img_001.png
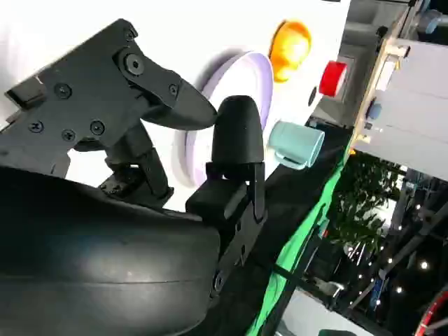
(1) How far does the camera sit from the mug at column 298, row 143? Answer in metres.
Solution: 0.53 meters
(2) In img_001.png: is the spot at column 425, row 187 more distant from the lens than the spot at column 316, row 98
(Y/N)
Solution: Y
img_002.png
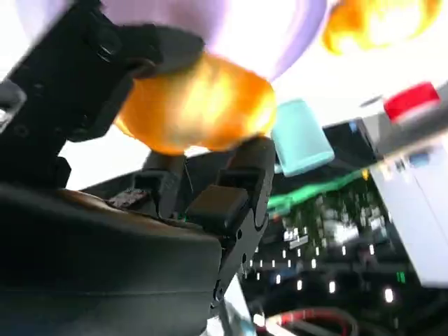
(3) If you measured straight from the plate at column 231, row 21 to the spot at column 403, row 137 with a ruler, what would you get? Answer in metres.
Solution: 1.75 meters
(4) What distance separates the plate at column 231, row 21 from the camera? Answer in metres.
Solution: 0.20 meters
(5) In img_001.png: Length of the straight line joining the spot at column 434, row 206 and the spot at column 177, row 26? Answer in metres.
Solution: 4.88 meters
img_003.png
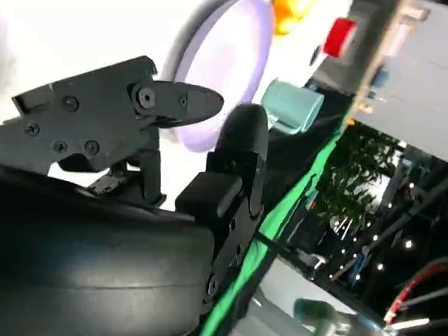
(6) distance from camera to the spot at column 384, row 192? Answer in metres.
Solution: 4.13 meters
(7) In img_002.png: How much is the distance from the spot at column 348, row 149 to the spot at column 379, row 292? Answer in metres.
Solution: 3.86 meters
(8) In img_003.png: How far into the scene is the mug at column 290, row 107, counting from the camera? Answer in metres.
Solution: 0.54 meters
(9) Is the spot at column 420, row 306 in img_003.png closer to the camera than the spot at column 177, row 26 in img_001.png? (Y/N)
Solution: N
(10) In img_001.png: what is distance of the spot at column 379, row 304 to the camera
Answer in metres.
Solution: 4.26 meters
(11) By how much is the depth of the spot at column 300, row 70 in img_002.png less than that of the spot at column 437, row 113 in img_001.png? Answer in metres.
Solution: 1.53 meters
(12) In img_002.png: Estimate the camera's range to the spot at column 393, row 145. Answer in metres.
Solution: 1.67 meters
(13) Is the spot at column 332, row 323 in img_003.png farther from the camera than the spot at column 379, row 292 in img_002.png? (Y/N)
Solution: N
